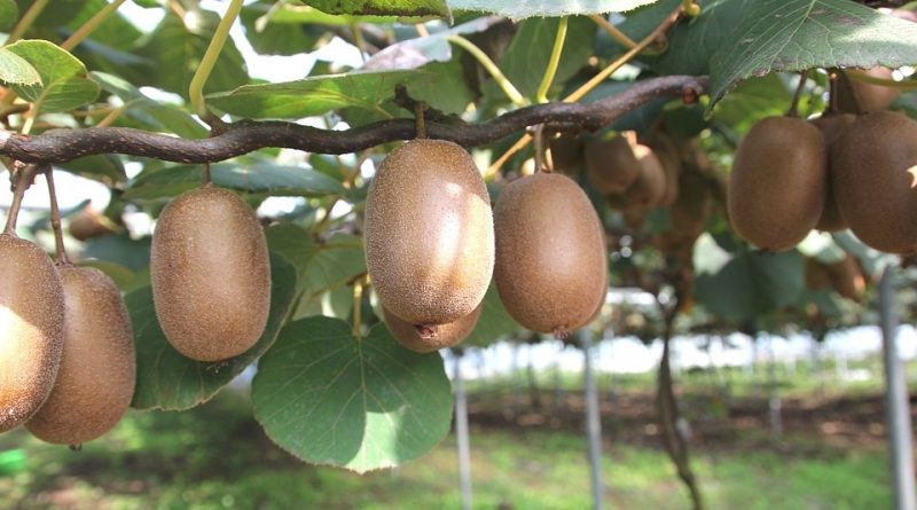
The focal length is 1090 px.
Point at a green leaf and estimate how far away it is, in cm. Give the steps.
Pixel: (234, 181)
Opposite edges: (128, 186), (337, 181)
Span in pixels = sqrt((337 - 128)**2 + (186 - 181)**2) = 209 px
True span ~ 9.9 cm
Depth = focal length * true span / span in pixels = 1090 * 9.9 / 209 = 51.6 cm
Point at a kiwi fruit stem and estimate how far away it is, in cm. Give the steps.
Pixel: (55, 219)
Opposite edges: (48, 166), (62, 264)
Span in pixels = sqrt((62 - 48)**2 + (264 - 166)**2) = 99 px
True span ~ 3.8 cm
Depth = focal length * true span / span in pixels = 1090 * 3.8 / 99 = 41.8 cm
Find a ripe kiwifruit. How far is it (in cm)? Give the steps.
Pixel: (429, 232)
Opposite edges: (424, 140), (433, 323)
Span in pixels = sqrt((433 - 424)**2 + (323 - 140)**2) = 183 px
True span ~ 6.6 cm
Depth = focal length * true span / span in pixels = 1090 * 6.6 / 183 = 39.3 cm
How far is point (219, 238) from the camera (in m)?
0.41
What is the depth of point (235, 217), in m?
0.42
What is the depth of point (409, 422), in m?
0.49
